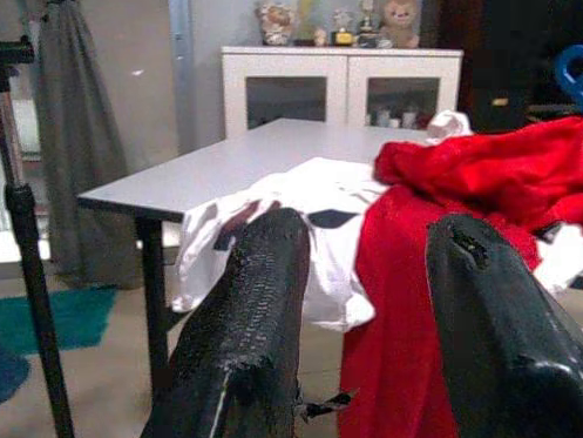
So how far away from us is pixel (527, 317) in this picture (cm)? Around 6.2 cm.
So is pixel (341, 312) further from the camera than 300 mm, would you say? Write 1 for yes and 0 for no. 1
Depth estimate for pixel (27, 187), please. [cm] Around 64.7 cm.
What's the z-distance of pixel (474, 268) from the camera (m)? Around 0.073 m.
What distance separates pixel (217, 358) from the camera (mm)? Around 61 mm.
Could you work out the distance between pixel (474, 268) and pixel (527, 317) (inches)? Around 0.5 in.
